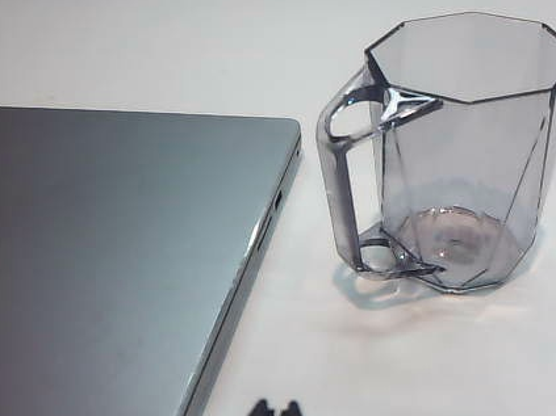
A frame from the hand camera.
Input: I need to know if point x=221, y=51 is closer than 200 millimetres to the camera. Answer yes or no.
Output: No
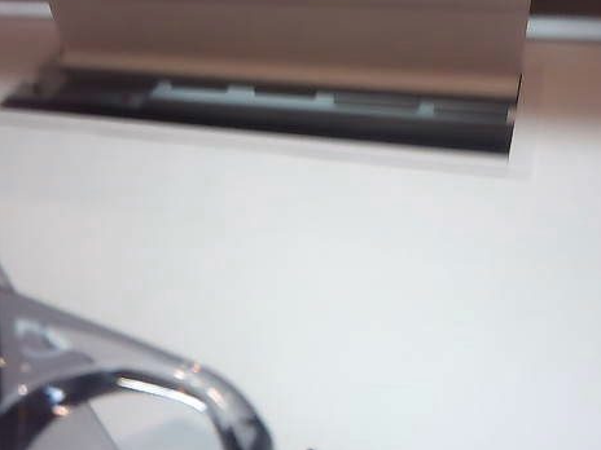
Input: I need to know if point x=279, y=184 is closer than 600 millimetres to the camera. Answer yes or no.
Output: Yes
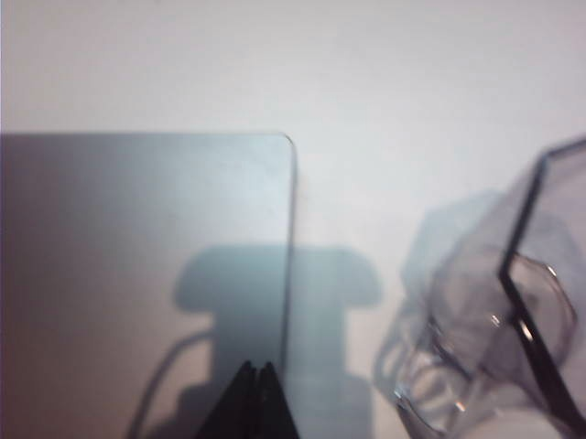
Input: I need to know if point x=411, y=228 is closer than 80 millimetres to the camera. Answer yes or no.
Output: No
